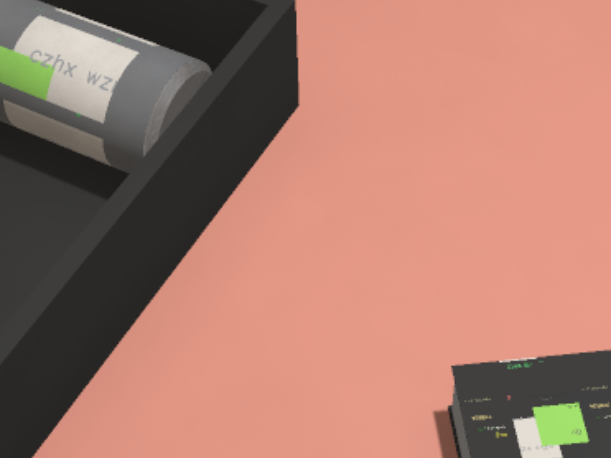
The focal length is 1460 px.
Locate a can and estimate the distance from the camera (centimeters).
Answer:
(74,79), 71.8 centimeters

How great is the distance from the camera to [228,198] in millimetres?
749

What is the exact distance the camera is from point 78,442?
0.657 m

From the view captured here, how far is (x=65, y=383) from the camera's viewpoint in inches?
25.79

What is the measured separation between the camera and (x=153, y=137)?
0.707 m

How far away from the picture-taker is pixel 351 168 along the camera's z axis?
760 millimetres

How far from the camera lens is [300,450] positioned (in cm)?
65.3

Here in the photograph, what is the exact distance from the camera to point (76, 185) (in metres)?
0.753
